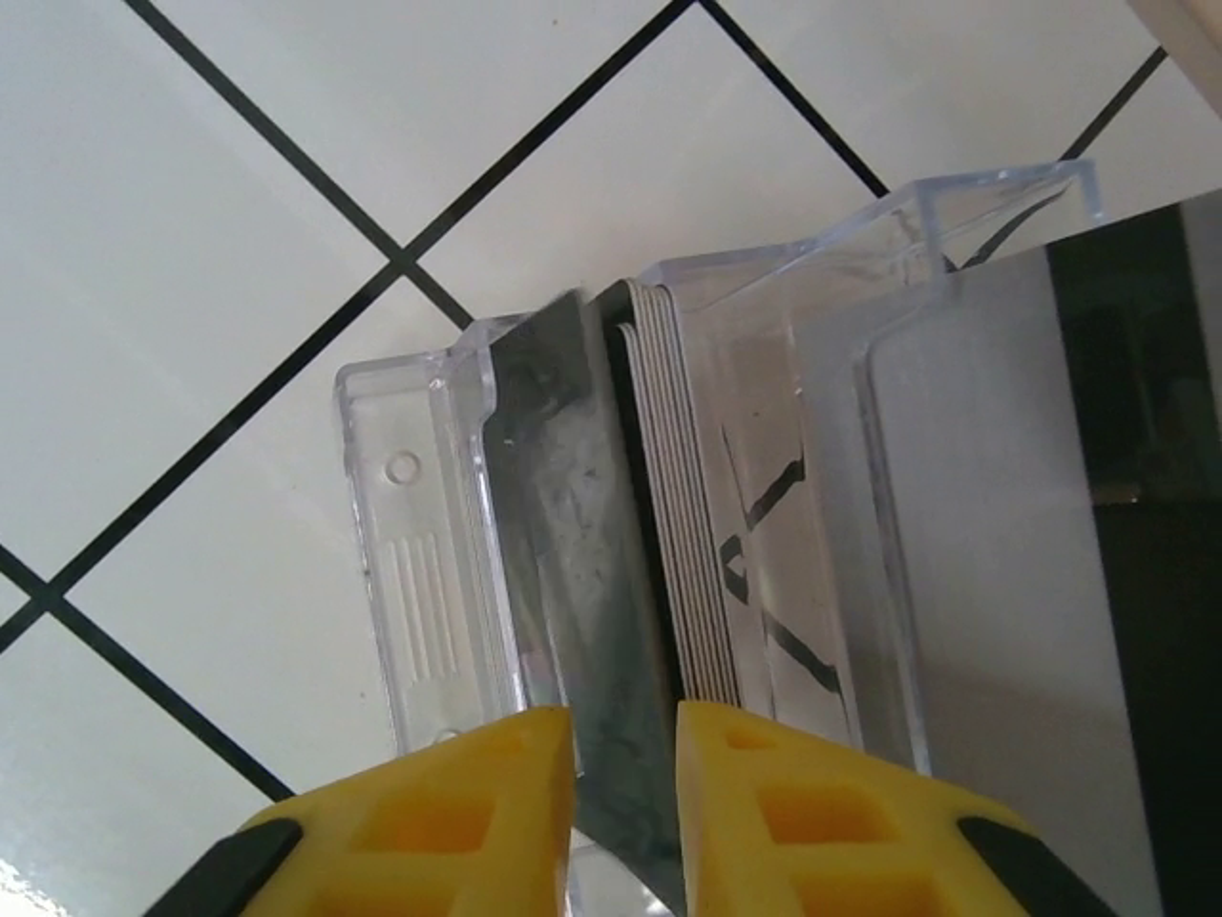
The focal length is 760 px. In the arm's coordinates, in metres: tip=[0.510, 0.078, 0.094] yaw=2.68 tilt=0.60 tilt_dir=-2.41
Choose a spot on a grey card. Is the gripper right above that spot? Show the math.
Grey card: at (573, 574)
Going straight down, the gripper lands at: (613, 730)
Error right in the image ~ -0.004 m
Error up in the image ~ 0.021 m
Image right, in the arm's axes = (cos(yaw), sin(yaw)) = (cos(2.68), sin(2.68)) = (-0.895, 0.445)
Image up, in the arm's axes = (-sin(yaw), cos(yaw)) = (-0.445, -0.895)
Move = error right * image right + error up * image up = -0.004 * (-0.895, 0.445) + 0.021 * (-0.445, -0.895) = (-0.006, -0.021) m
Goal = tip + move = (0.510, 0.078) + (-0.006, -0.021) = (0.504, 0.057) m
Distance to move = sqrt((-0.006)**2 + (-0.021)**2) = 0.022 m
Lined up (within 0.02 m)? 0.022 >= 0.02, so no
